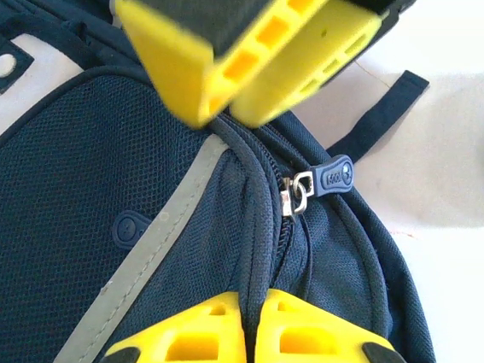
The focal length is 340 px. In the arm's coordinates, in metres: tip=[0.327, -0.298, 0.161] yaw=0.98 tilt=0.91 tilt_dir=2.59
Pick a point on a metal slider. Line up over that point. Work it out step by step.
Metal slider: pixel (296, 195)
Spot straight below the gripper: (261, 334)
Gap right in the image: about 0.014 m
Gap up in the image: about 0.036 m
Image right, in the arm's axes = (cos(yaw), sin(yaw)) = (cos(0.98), sin(0.98)) = (0.557, 0.830)
Image up, in the arm's axes = (-sin(yaw), cos(yaw)) = (-0.830, 0.557)
Move = gap right * image right + gap up * image up = 0.014 * (0.557, 0.830) + 0.036 * (-0.830, 0.557) = (-0.022, 0.032) m
New position = tip + move = (0.327, -0.298) + (-0.022, 0.032) = (0.305, -0.266) m
Distance to move = sqrt((-0.022)^2 + 0.032^2) = 0.039 m
Lined up already (within 0.02 m)? 0.039 >= 0.02, so no
